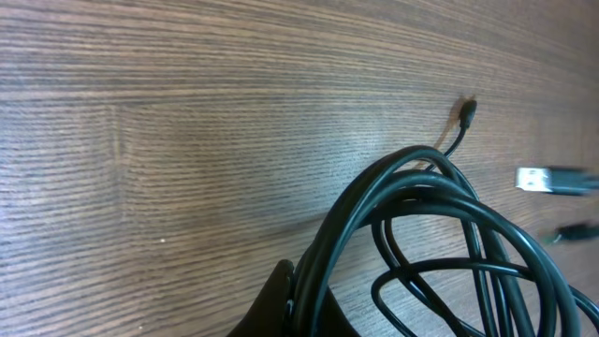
jaw tips to the silver USB plug seen at 537,180 forward along the approach axis	175 mm
the silver USB plug seen at 537,180 sideways correction	220 mm to the right
TCP to the small plug seen at 468,110 along tool axis	144 mm
pre-approach end effector alignment for the small plug seen at 468,110	122 mm to the right, 14 mm up
